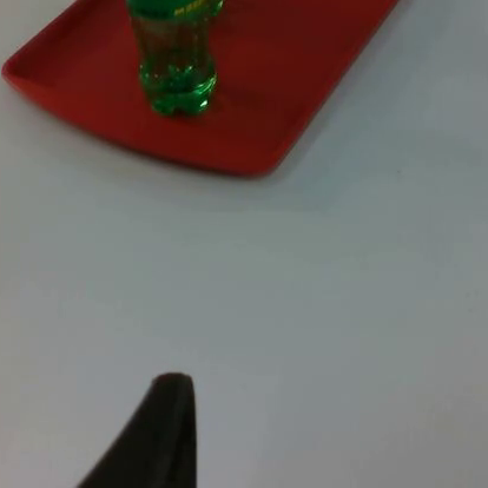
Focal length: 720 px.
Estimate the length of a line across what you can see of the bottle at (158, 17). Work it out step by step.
Real span ≈ 5.6 cm
Edge pixels: (131, 20), (208, 14)
Span in pixels = sqrt((208 - 131)^2 + (20 - 14)^2) = 77 px
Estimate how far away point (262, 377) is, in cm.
42.5
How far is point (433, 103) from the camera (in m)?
0.575
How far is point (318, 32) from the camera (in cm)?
63.6
